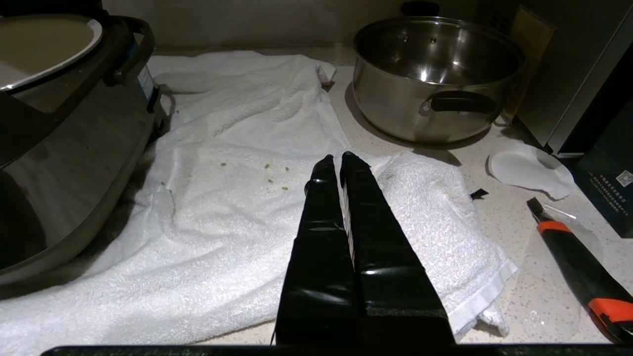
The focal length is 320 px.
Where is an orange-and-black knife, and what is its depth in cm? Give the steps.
Pixel: (603, 295)
Edges: (567, 283), (595, 258)
Size in the image = sqrt((595 - 567)**2 + (283 - 258)**2) = 38 px
Physical size ~ 3.9 cm
Distance from the camera = focal length * physical size / size in the image = 320 * 3.9 / 38 = 32.8 cm
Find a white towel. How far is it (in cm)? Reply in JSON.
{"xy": [176, 285], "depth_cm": 31.7}
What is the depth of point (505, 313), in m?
0.313
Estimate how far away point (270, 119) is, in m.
0.518
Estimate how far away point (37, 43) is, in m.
0.424
